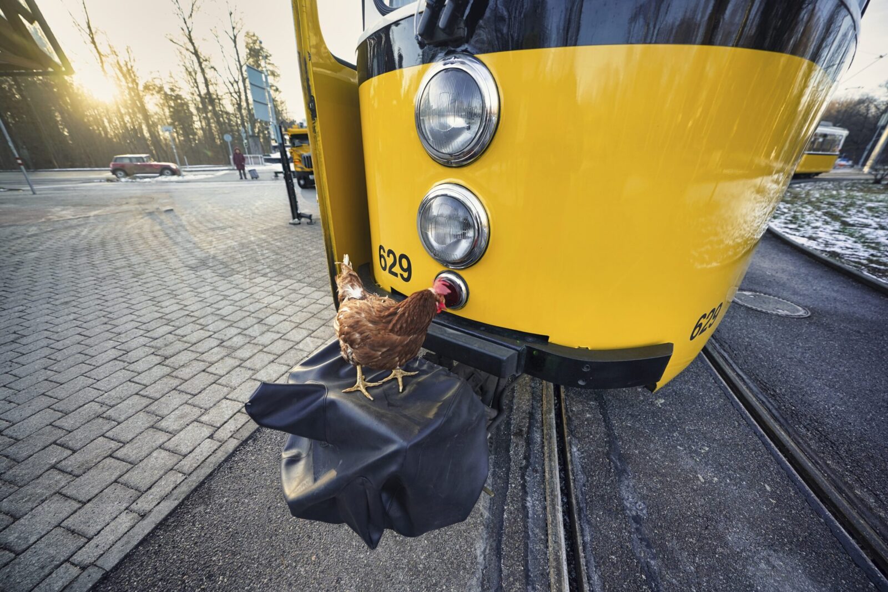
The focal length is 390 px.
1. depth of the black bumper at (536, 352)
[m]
1.271 m
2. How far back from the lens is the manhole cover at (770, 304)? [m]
3.077 m
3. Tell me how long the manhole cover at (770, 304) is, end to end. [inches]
24.0 in
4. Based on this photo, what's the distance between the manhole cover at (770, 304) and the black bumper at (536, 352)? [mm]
2888 mm
